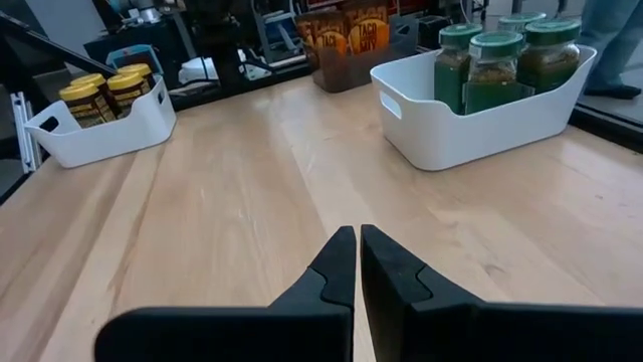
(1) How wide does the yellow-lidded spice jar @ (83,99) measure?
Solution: 5.3 centimeters
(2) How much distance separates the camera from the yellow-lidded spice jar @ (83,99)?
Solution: 48.7 centimeters
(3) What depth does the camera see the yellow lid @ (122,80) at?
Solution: 48.9 centimeters
